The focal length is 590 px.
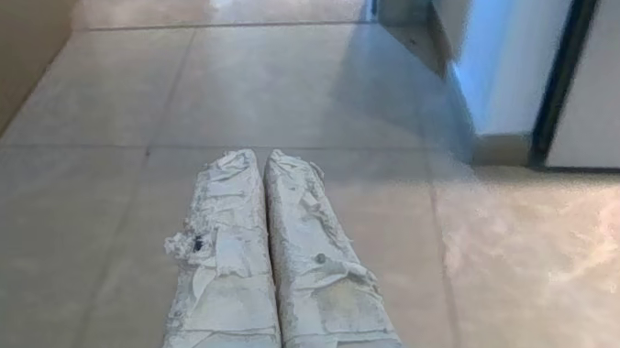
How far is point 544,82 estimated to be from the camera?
1186 millimetres

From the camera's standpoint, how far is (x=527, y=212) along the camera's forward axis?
1.180 m

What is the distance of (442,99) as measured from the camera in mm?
1489

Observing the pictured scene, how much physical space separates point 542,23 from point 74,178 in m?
0.958

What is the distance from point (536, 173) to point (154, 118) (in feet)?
2.791

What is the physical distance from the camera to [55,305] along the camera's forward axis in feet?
3.215

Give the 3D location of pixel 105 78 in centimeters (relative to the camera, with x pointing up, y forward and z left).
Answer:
(26.5, 158.5, 56.5)

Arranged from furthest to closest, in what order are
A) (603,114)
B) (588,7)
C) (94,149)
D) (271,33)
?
(271,33) > (94,149) > (603,114) > (588,7)

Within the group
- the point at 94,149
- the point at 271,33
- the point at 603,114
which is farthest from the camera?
the point at 271,33

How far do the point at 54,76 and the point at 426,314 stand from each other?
120.0 cm

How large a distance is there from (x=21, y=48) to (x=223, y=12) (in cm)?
65.4

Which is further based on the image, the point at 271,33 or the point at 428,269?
the point at 271,33

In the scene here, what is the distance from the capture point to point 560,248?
111.3 cm

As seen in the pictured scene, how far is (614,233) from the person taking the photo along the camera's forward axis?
114.4cm

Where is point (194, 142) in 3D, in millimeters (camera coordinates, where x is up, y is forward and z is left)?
(72, 1354, 270)

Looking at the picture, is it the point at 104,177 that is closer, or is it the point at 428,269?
the point at 428,269

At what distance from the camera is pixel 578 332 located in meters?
0.974

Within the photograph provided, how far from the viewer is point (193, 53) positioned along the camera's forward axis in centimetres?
168.8

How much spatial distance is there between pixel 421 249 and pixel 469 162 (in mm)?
281

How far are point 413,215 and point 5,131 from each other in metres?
0.992

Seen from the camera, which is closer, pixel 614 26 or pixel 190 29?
pixel 614 26

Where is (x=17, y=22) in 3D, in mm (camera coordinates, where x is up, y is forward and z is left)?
(396, 1456, 756)

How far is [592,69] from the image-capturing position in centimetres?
112.0
